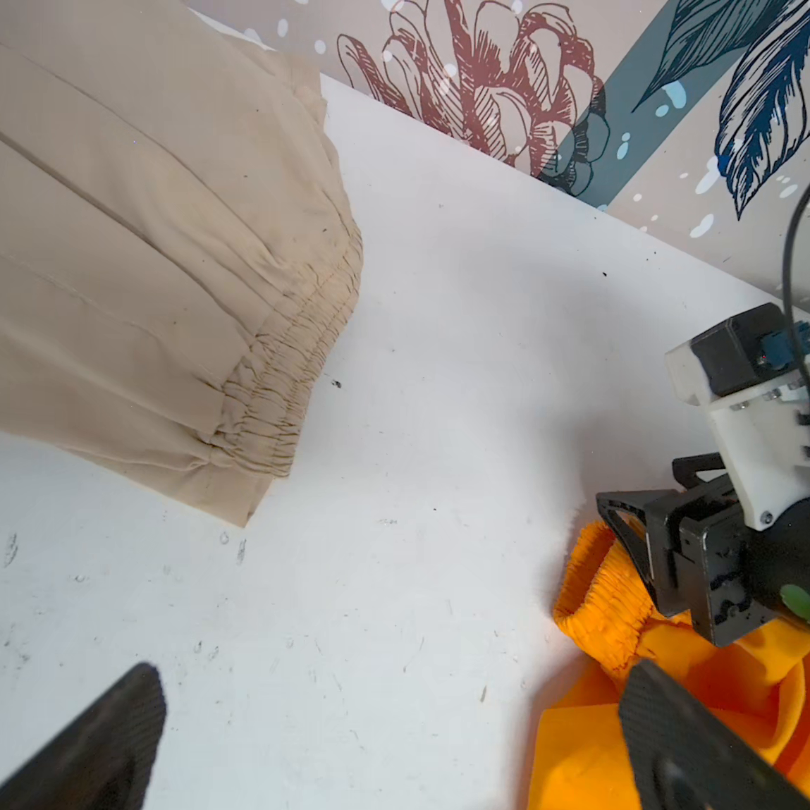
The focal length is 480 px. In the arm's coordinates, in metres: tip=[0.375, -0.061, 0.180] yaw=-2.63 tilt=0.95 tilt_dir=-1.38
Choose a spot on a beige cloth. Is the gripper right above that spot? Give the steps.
Beige cloth: at (34, 213)
Spot straight below the gripper: (247, 660)
Gap right in the picture ≈ -0.116 m
Gap up in the picture ≈ 0.161 m
Picture right, in the arm's axes = (cos(yaw), sin(yaw)) = (cos(-2.63), sin(-2.63)) = (-0.872, -0.490)
Picture up, in the arm's axes = (-sin(yaw), cos(yaw)) = (0.490, -0.872)
Move = gap right × picture right + gap up × picture up = -0.116 × (-0.872, -0.490) + 0.161 × (0.490, -0.872) = (0.180, -0.084) m
Goal = tip + move = (0.375, -0.061) + (0.180, -0.084) = (0.555, -0.145) m
Length of the move = √(0.180² + (-0.084)²) = 0.199 m
Lined up (within 0.02 m)? 0.199 ≥ 0.02, so no
